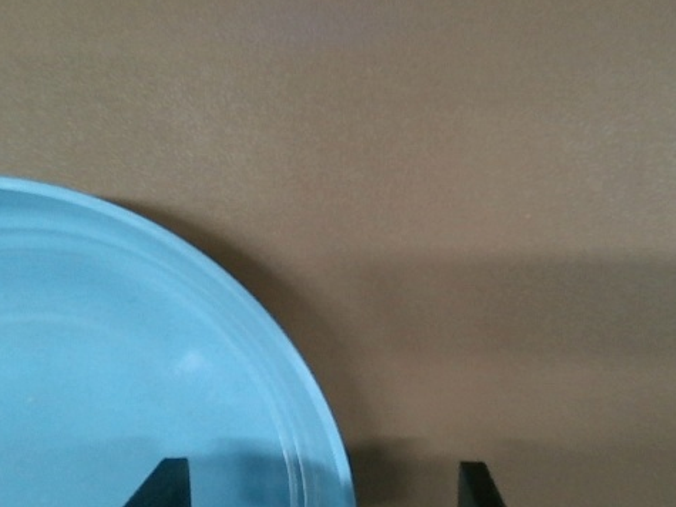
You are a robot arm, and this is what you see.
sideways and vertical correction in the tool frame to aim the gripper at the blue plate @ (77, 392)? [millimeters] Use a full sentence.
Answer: It's 78 millimeters to the left and 25 millimeters up in the gripper's frame.
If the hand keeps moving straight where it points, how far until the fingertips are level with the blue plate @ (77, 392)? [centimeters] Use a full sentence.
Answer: Counting only the direction the gripper points, the blue plate @ (77, 392) is ahead of the jaw tips by 0.8 centimeters.
